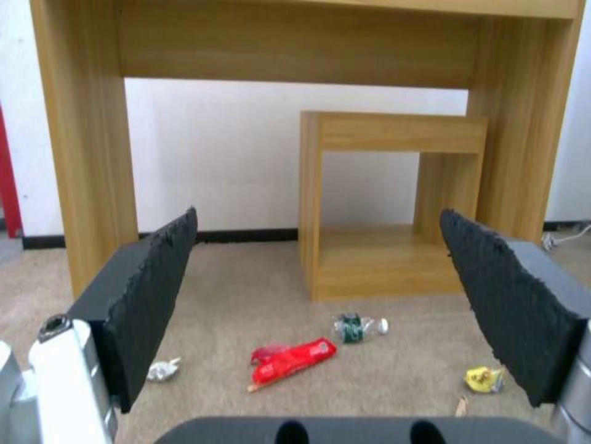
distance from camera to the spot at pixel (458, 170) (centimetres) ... 109.2
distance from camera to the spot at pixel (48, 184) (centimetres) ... 127.5
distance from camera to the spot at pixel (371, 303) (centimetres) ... 100.6
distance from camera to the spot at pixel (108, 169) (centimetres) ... 89.1
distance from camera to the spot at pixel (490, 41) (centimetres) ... 105.3
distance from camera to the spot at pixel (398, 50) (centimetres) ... 108.7
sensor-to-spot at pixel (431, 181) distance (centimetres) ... 126.6
